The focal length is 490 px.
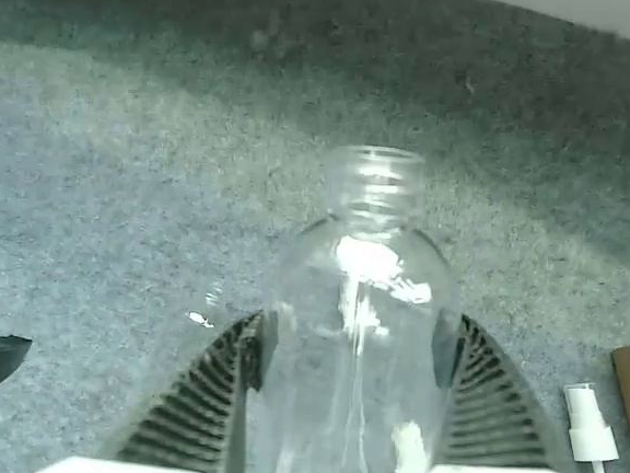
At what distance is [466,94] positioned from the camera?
1.138 ft

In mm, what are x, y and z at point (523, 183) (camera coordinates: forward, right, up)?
(326, 141, 36)

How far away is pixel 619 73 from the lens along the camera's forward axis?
33.6cm

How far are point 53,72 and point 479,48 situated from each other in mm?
321

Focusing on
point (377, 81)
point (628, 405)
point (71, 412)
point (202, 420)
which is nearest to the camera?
point (202, 420)

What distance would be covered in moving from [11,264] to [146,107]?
5.60 inches

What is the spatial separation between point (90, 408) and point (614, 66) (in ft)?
1.377

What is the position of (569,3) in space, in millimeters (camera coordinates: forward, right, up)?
(340, 180, 165)

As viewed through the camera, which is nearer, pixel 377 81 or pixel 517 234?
pixel 517 234

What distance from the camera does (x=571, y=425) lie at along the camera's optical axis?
0.915ft

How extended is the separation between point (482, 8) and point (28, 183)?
1.164ft

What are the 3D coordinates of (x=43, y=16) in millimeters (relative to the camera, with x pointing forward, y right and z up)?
(401, -215, 174)

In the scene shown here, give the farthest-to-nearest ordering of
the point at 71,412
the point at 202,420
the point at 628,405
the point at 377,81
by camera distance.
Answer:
the point at 377,81 → the point at 71,412 → the point at 628,405 → the point at 202,420

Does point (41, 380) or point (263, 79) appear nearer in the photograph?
point (41, 380)

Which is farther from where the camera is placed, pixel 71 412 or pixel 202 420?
pixel 71 412

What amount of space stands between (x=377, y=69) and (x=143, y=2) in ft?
0.633

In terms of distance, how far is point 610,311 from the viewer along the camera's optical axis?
0.300m

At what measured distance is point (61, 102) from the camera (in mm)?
379

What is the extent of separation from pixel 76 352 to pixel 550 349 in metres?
0.301

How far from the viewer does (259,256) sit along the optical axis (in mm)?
333

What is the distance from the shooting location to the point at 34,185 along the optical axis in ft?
1.193

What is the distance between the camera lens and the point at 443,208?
1.077 ft

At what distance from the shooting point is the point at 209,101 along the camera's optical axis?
367 millimetres
